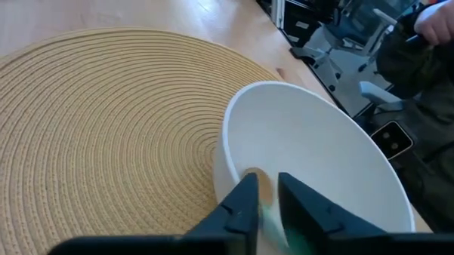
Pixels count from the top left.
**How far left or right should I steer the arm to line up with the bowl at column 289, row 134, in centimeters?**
About 3.2 cm to the right, I think.

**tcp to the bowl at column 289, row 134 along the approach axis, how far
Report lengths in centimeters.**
11.8 cm ahead.

